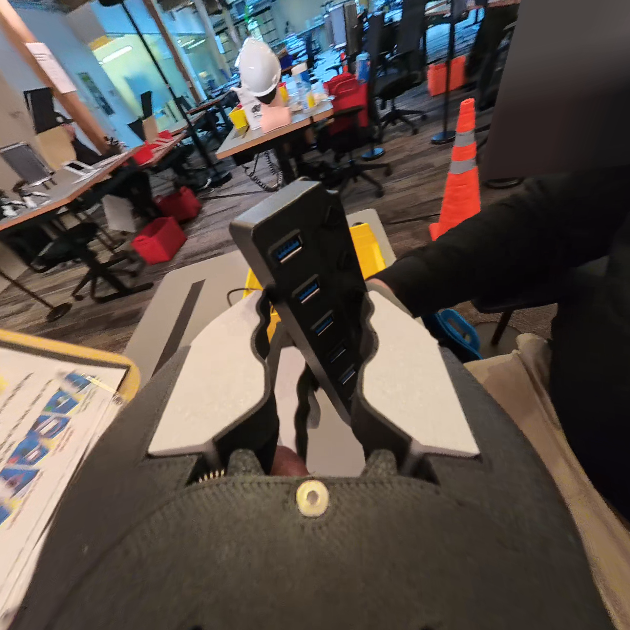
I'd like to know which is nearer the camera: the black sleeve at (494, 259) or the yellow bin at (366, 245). the black sleeve
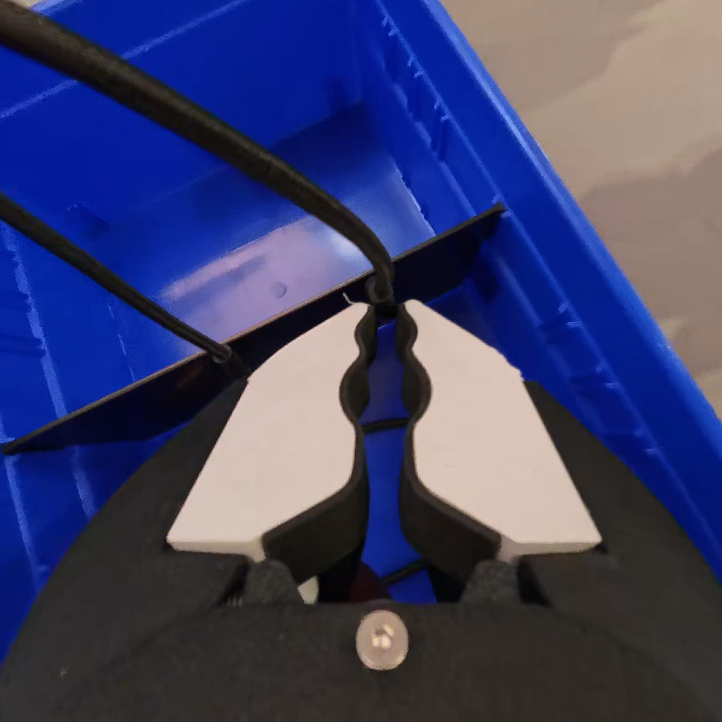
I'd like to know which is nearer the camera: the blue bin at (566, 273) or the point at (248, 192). the blue bin at (566, 273)
